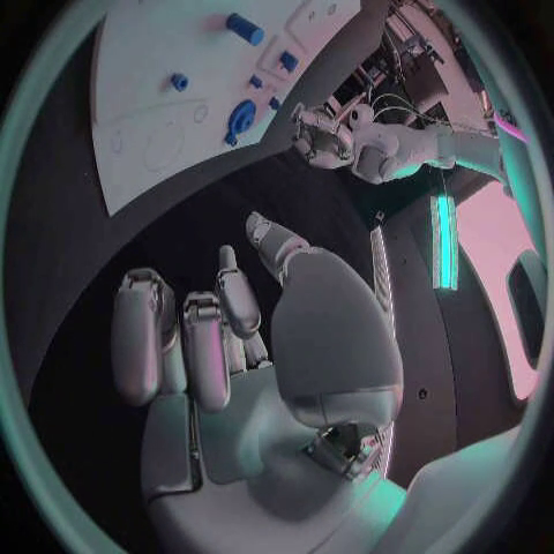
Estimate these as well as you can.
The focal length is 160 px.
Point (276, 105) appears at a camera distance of 256 mm.
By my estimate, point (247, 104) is 201 mm from the camera.
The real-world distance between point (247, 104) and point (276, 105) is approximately 95 mm.
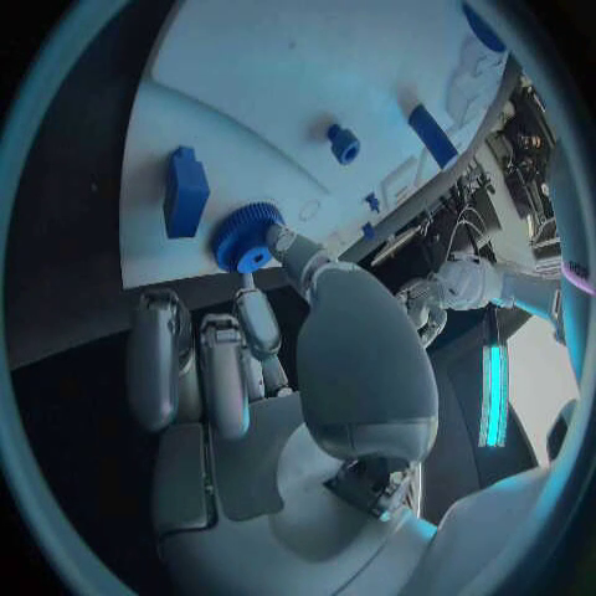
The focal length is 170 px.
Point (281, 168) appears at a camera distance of 90 mm.
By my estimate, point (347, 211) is 196 mm from the camera.
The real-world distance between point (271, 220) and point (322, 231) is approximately 112 mm.
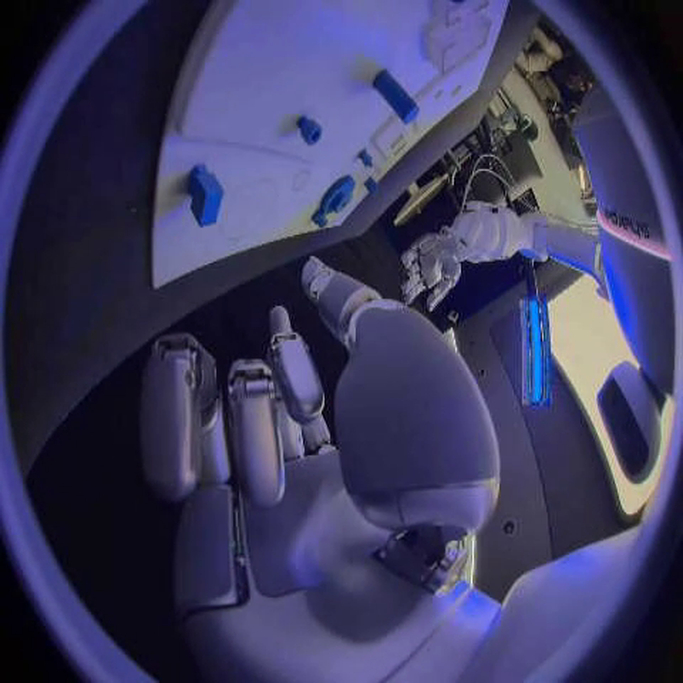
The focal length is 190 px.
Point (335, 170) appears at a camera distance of 200 mm.
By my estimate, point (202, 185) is 78 mm from the camera.
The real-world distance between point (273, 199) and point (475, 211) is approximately 393 mm.
